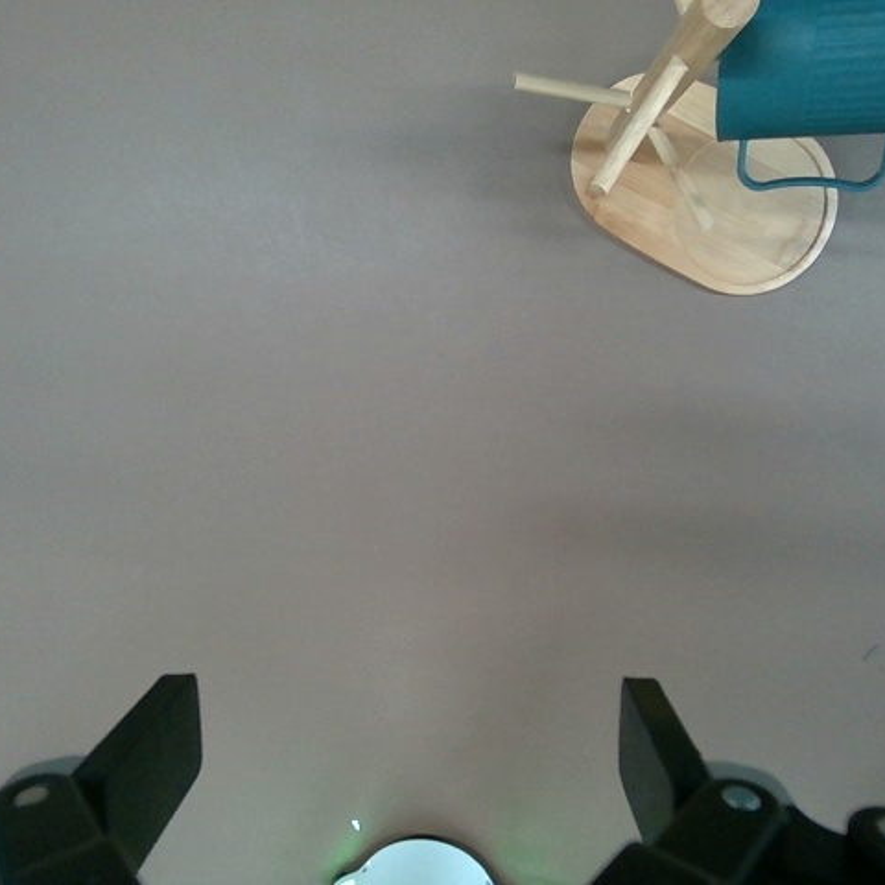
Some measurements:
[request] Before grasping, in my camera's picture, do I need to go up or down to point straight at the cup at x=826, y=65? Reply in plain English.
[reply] To point straight at the cup at x=826, y=65, the robot's hand shifts in its camera picture up.
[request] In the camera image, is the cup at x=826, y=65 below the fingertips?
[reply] No.
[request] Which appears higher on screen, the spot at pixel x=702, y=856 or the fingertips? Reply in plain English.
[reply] The fingertips are higher in the photo.
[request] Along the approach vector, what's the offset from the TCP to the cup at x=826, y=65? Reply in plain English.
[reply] Moving straight along its axis, the tool tip reaches the level of the cup at x=826, y=65 after 19.6cm.
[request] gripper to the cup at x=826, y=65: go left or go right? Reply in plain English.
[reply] Measured against the claw, the cup at x=826, y=65 lies right.
